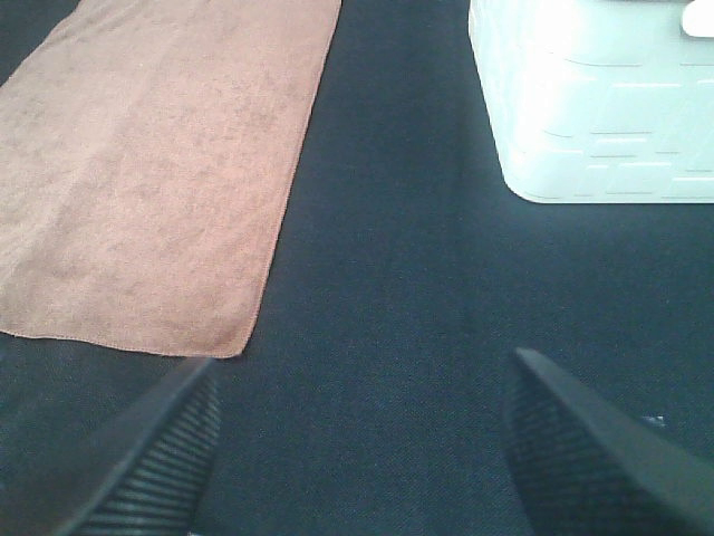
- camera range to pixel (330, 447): 34 cm
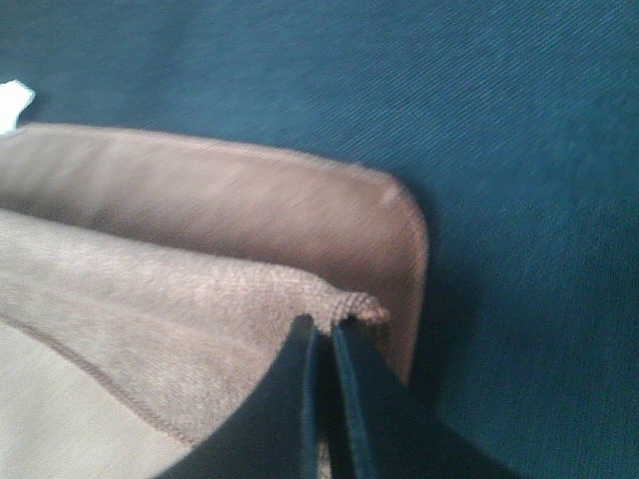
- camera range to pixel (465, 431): 16 cm
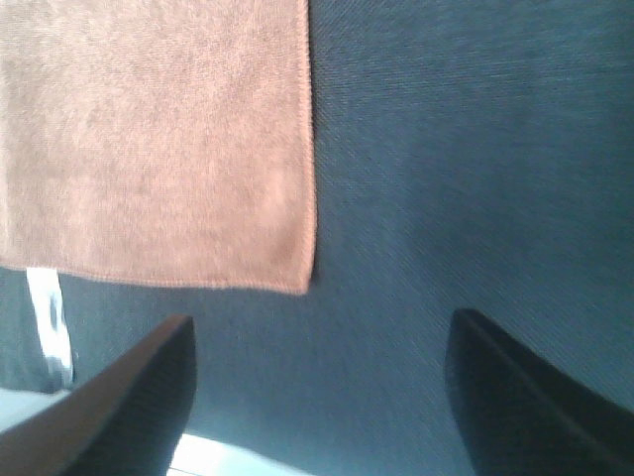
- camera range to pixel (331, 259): 21 cm
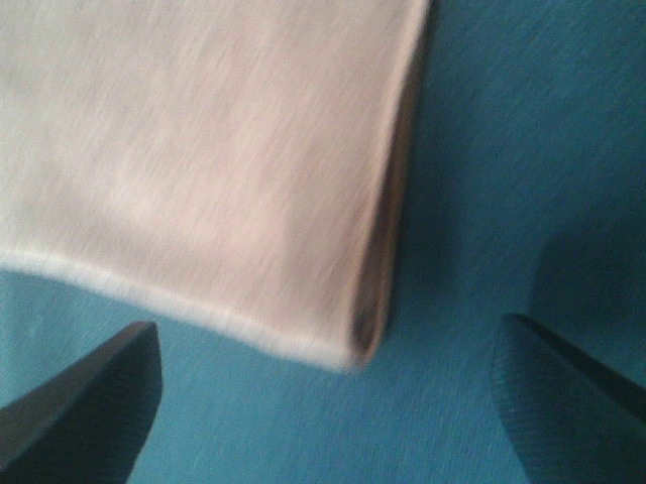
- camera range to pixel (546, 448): 10 cm
